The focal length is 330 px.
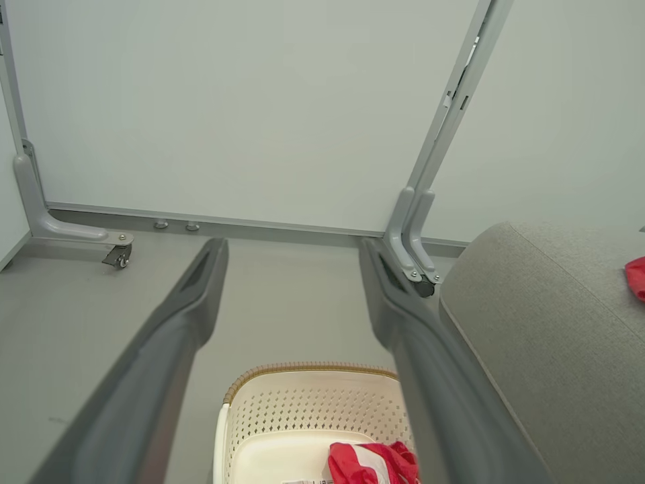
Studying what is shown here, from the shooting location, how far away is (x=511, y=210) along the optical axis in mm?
1078

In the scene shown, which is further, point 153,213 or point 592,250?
point 153,213

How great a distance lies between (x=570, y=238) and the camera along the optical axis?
600mm

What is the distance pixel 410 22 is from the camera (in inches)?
28.11

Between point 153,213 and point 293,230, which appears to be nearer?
point 153,213

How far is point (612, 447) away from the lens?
41.5 cm

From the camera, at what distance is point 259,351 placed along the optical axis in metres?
0.656

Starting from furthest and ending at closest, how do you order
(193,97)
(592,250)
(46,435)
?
(193,97) > (592,250) > (46,435)

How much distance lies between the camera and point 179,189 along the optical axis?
795 mm

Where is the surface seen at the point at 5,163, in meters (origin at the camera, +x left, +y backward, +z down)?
(0.582, -0.520, -0.145)

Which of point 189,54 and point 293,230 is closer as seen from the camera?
point 189,54

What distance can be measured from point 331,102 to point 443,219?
1.679 feet

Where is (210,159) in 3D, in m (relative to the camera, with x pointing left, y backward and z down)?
(0.273, -0.772, -0.202)

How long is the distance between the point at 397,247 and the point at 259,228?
41.5 cm

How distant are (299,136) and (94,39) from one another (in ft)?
1.546

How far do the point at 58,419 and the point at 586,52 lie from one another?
135.9 cm

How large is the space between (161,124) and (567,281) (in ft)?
2.680

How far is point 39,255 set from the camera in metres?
0.691

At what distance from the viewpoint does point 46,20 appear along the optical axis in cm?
53.2

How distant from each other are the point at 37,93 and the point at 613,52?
1369mm

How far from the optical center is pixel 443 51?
30.21 inches

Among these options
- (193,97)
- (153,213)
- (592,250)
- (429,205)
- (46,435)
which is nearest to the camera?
(46,435)

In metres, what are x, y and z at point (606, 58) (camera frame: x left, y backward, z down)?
(-0.724, -0.867, -0.469)
